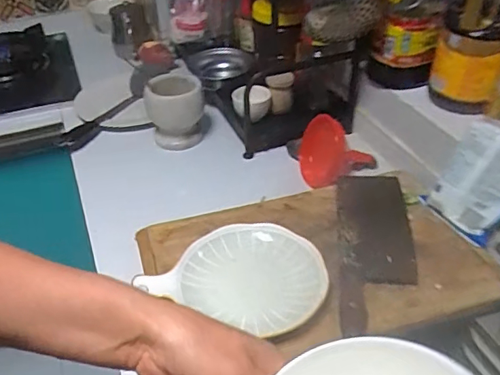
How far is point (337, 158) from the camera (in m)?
0.805
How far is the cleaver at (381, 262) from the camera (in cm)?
67.1
